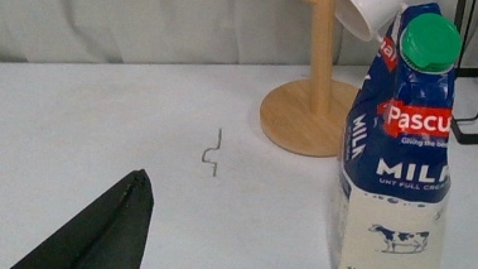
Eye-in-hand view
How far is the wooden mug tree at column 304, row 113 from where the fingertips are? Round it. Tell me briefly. The wooden mug tree at column 304, row 113 lies roughly 43 centimetres from the fingertips.
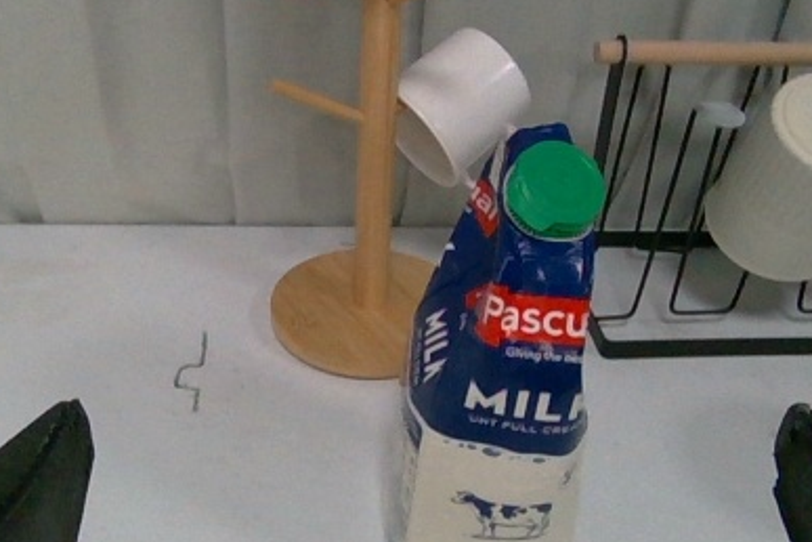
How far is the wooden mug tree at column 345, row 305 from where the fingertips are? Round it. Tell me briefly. The wooden mug tree at column 345, row 305 lies roughly 43 centimetres from the fingertips.
